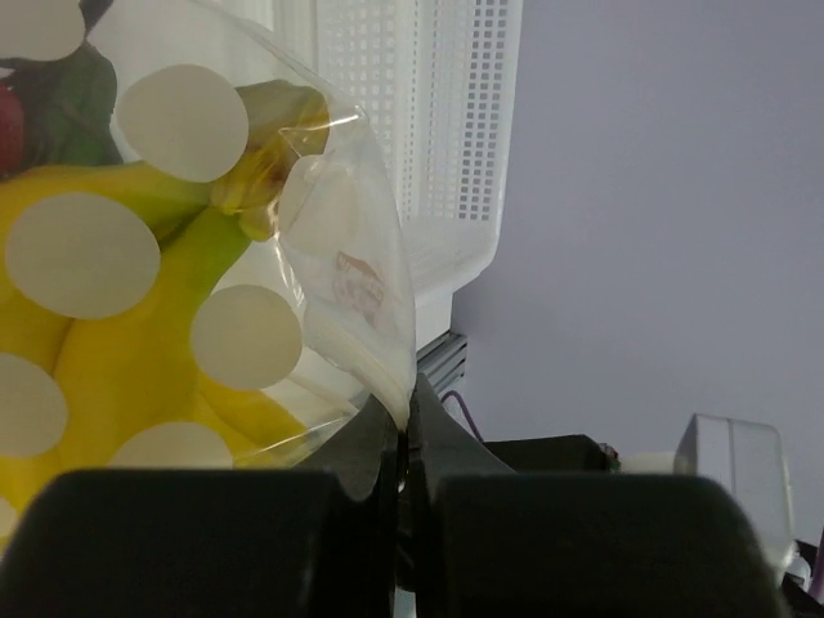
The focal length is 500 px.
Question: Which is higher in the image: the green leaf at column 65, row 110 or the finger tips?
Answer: The green leaf at column 65, row 110 is higher in the image.

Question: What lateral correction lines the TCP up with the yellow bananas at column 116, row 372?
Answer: The TCP must translate sideways to align with the yellow bananas at column 116, row 372, by 2.8 inches to the left.

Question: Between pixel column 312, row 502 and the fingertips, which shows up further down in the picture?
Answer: In the picture, pixel column 312, row 502 appears further down.

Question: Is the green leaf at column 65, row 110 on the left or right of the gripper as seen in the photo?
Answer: To line up with the green leaf at column 65, row 110, the gripper must shift left.

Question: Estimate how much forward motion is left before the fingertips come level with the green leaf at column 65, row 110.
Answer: Projected onto the approach axis, the distance from the fingertips to the green leaf at column 65, row 110 comes to 1.4 inches.

